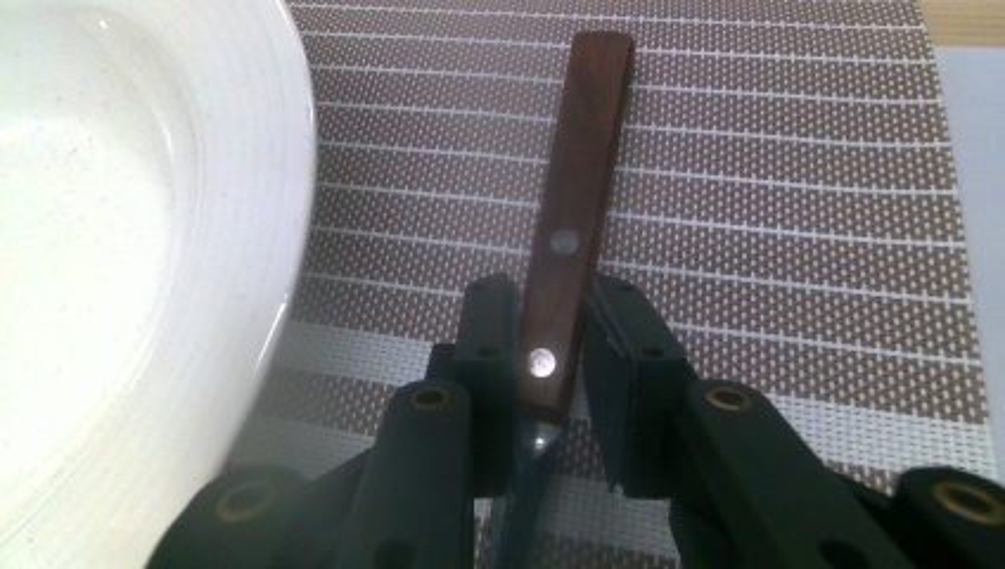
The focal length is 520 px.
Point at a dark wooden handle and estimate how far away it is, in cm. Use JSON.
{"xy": [598, 74], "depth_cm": 12.6}
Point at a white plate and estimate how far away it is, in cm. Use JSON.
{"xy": [157, 112], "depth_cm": 12.9}
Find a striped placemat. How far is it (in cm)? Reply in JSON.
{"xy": [783, 235], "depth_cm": 11.5}
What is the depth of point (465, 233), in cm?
12.5
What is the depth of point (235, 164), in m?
0.10
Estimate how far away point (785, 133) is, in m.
0.12
